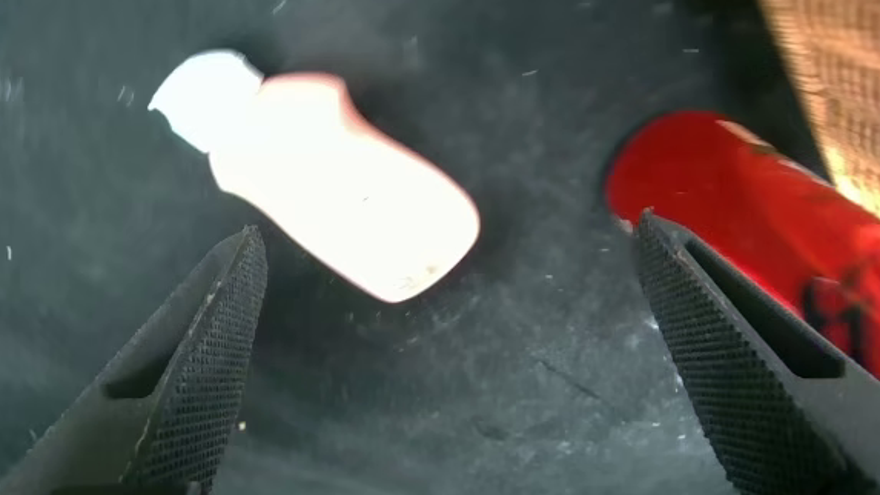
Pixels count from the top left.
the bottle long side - 114 millimetres
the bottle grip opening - 46 millimetres
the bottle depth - 168 millimetres
